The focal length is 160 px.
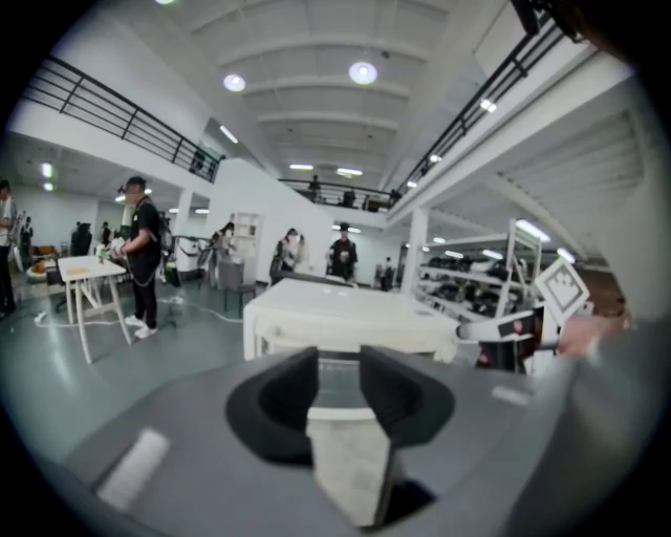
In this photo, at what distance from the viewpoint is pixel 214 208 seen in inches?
143.92

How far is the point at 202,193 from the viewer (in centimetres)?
342.5

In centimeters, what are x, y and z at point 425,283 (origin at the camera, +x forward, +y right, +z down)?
(256.4, 156.5, 25.6)

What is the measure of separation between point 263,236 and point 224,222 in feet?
4.10

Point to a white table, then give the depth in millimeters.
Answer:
[346,316], 261 millimeters

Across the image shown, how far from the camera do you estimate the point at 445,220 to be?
333.8cm

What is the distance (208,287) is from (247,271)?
1045 mm

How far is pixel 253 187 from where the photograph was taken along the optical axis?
367.1cm

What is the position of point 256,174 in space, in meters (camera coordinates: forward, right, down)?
(3.656, -2.181, -2.586)

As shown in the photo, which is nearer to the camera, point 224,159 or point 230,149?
point 224,159

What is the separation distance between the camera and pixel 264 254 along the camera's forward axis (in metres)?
3.85

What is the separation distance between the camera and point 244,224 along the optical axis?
11.875 feet

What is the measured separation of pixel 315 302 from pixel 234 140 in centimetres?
708.4

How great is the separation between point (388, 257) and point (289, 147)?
6.63m

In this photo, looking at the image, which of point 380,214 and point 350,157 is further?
point 350,157

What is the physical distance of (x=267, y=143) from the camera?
5.62m

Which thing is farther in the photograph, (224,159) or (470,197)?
(224,159)

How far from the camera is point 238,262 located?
3176 mm
